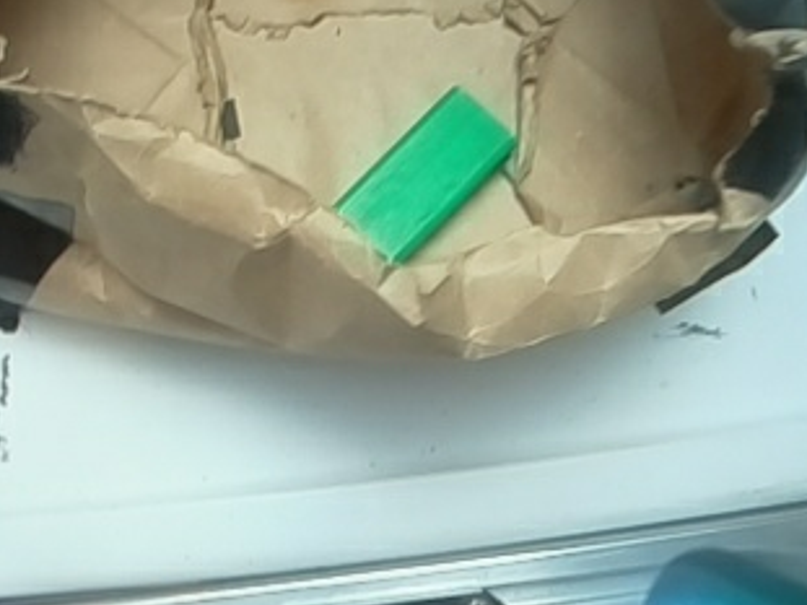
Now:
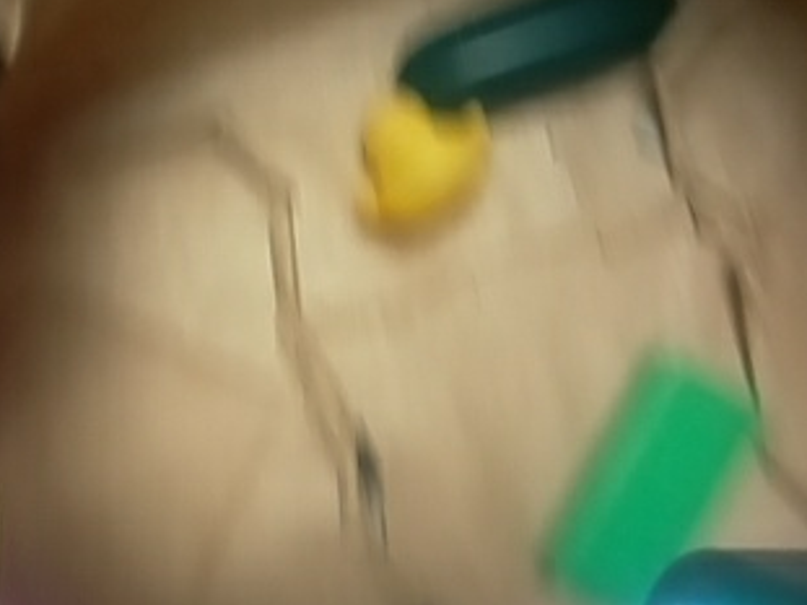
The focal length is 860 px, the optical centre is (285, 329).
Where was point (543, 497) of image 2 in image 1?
[347, 176]
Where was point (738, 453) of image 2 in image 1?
[486, 163]
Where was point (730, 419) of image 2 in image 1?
[494, 147]
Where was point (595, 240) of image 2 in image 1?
[430, 12]
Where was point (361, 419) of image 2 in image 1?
[233, 89]
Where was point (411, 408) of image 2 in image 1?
[270, 96]
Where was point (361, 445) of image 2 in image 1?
[229, 112]
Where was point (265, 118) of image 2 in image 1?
out of view
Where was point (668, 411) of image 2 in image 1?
[443, 122]
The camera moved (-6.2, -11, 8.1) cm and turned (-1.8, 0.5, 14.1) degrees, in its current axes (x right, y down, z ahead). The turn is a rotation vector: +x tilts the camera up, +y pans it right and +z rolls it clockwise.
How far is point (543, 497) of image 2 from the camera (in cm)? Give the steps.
Same point in image 1: (347, 176)
Lens distortion: small
Without the rotation = (347, 176) rotated by (1.8, -0.5, -14.1) degrees = (297, 139)
Shift in y = 139 − 497 = -358 px
Pixels from centre = 139 − 329 = -190 px
Depth = (focal length × move down − pixels from centre × move ahead) ÷ shift = (860 × (-11) − (-190) × 8.1) ÷ (-358) = (-9460 − (-1539)) ÷ (-358) = -7921 ÷ (-358) = 22.1 cm
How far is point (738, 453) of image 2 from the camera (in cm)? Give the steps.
Same point in image 1: (486, 163)
Lens distortion: too large to triangulate
Estimated depth ≈ 20.7 cm
